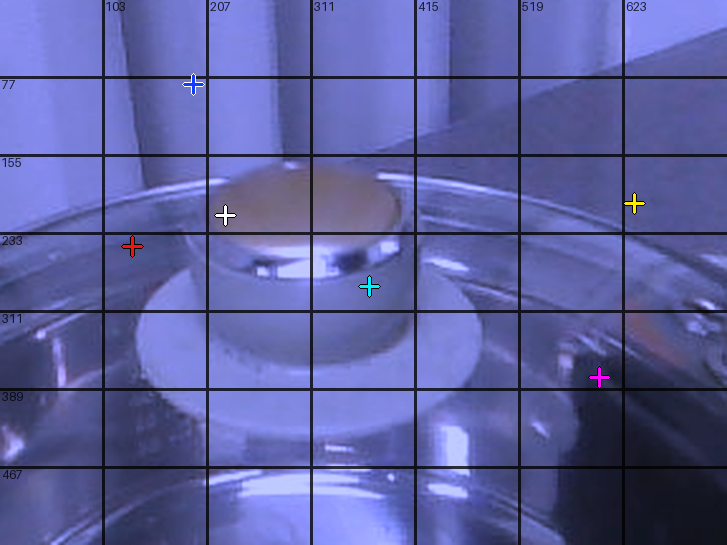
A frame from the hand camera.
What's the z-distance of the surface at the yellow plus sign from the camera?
around 65.2 centimeters

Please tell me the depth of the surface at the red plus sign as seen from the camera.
around 36.2 centimeters

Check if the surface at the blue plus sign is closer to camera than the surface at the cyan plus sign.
no

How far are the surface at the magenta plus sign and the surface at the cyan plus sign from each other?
around 11.2 centimeters

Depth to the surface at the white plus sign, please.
around 23.0 centimeters

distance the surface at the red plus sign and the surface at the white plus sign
around 13.8 centimeters

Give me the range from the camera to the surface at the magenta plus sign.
around 11.6 centimeters

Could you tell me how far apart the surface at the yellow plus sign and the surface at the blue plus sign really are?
around 23.6 centimeters

